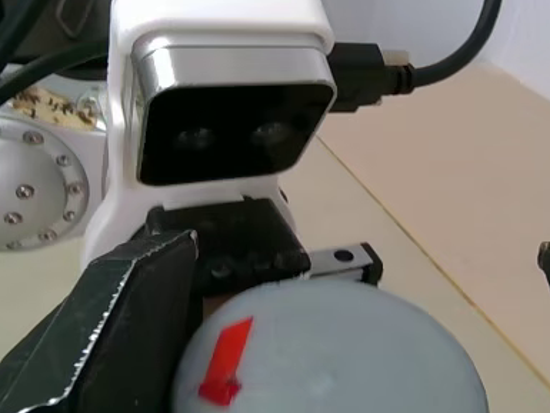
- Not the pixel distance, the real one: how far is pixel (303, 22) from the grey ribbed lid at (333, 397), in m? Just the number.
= 0.076
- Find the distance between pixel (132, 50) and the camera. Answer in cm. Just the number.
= 11.4
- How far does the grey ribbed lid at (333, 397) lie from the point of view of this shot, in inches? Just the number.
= 3.3
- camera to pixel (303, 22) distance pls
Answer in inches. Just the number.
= 4.7
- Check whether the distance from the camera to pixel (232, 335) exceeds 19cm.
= Nope.
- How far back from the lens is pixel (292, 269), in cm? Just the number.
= 14.5
